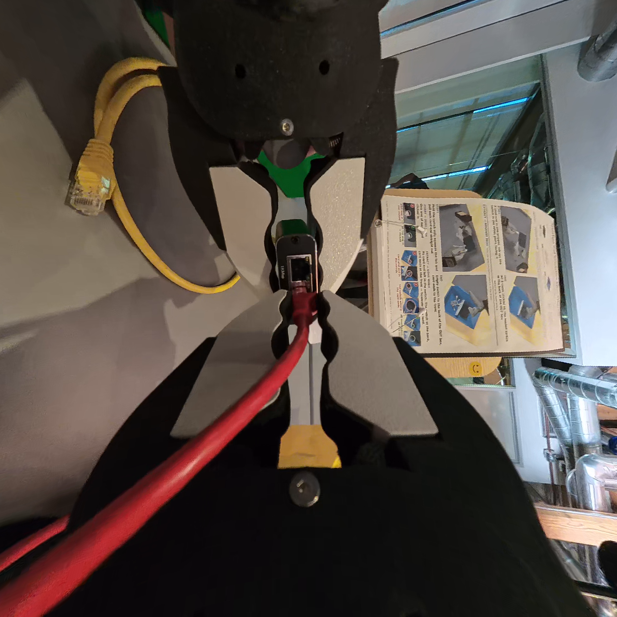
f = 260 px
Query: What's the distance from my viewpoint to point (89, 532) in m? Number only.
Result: 0.04
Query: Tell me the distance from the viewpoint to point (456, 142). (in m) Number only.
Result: 4.19
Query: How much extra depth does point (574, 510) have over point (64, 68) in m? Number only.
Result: 2.06
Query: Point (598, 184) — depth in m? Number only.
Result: 2.27
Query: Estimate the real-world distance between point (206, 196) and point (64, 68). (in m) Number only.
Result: 0.11
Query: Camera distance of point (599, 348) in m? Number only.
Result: 2.18
